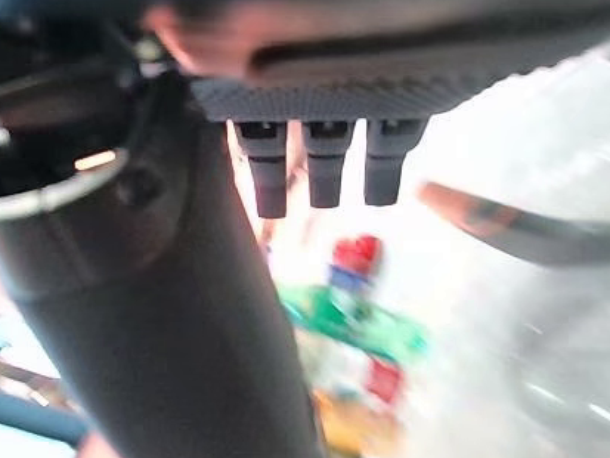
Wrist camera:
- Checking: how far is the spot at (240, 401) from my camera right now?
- approx. 78 mm
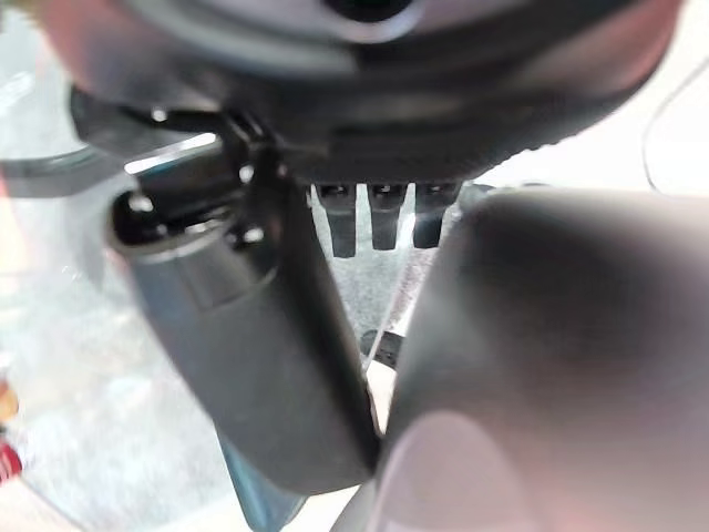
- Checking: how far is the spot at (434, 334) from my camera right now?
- approx. 109 mm
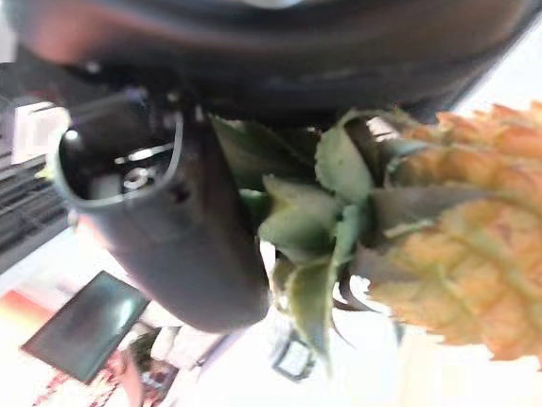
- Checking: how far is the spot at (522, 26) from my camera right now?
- approx. 54 mm
